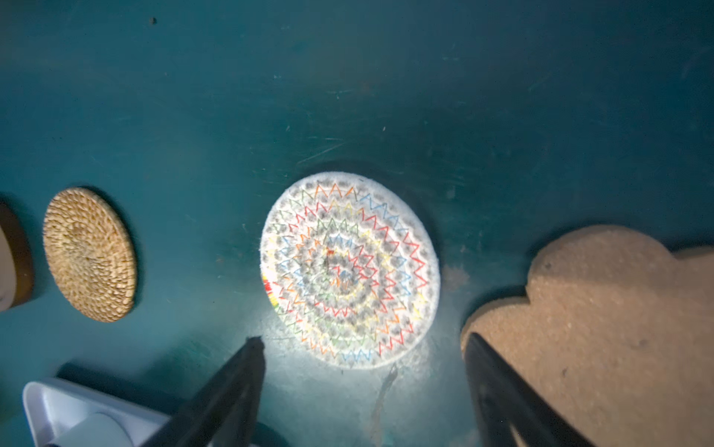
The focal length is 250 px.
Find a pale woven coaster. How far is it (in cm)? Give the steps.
Pixel: (350, 263)
Edges: (287, 189), (411, 348)
Apparent size = √((411 - 287)² + (348 - 189)²) = 202 px
True size ≈ 10.5 cm
Depth = focal length · true size / apparent size = 250 · 10.5 / 202 = 13.0 cm
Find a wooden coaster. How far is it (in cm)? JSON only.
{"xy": [87, 244], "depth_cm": 20.4}
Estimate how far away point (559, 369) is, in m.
0.12
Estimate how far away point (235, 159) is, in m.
0.15
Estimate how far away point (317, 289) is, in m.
0.15
